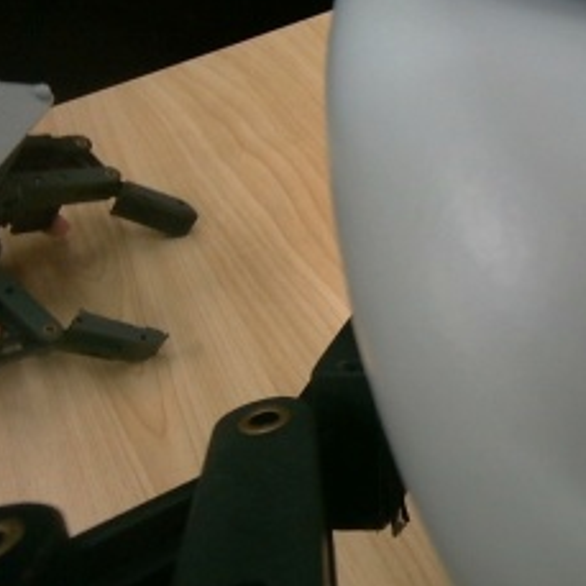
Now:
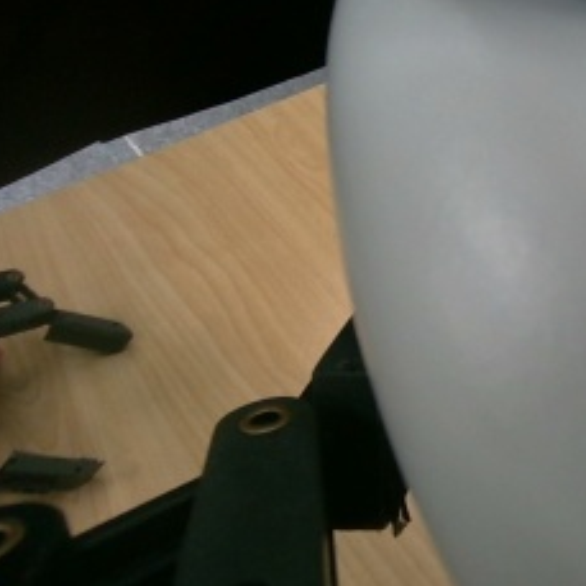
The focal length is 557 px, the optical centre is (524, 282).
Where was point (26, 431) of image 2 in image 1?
[92, 304]
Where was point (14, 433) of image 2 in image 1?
[79, 305]
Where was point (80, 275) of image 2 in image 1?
[145, 162]
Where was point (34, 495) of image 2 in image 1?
[99, 359]
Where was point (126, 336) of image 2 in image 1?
[191, 217]
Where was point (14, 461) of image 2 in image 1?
[80, 320]
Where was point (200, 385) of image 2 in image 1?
[265, 270]
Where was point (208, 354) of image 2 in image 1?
[273, 241]
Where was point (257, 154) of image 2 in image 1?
[323, 55]
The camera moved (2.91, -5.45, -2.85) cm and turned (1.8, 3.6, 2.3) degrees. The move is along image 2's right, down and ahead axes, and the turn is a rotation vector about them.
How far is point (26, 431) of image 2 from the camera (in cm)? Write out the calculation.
In image 1: (92, 304)
Lens distortion: small
Corrected for the turn = (92, 304) rotated by (-1.8, -3.6, -2.3) degrees = (34, 342)
Disparity in y = 342 - 431 = -89 px
Pixels from centre = 342 - 282 = 60 px
Depth = (focal length * move down - pixels from centre * move ahead) / disparity = (557 * (-5.45) - 60 * (-2.85)) / (-89) = (-3035.65 - (-171)) / (-89) = -2864.65 / (-89) = 32.2 cm
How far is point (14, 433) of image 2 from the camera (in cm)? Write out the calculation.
In image 1: (79, 305)
Lens distortion: small
Corrected for the turn = (79, 305) rotated by (-1.8, -3.6, -2.3) degrees = (19, 344)
Disparity in y = 344 - 433 = -89 px
Pixels from centre = 344 - 282 = 62 px
Depth = (focal length * move down - pixels from centre * move ahead) / disparity = (557 * (-5.45) - 62 * (-2.85)) / (-89) = (-3035.65 - (-176.7)) / (-89) = -2858.95 / (-89) = 32.1 cm
